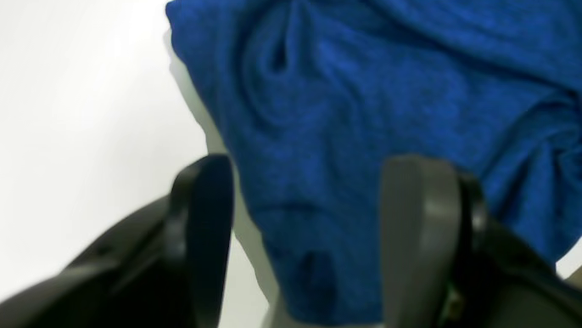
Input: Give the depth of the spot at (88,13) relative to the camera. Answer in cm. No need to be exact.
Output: 20 centimetres
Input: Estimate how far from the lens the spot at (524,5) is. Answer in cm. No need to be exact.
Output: 23 centimetres
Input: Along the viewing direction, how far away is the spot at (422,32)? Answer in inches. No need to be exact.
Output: 8 inches
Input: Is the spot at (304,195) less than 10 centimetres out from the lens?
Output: No
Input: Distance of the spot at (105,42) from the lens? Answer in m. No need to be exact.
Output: 0.20 metres
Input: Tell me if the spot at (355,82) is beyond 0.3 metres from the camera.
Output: No
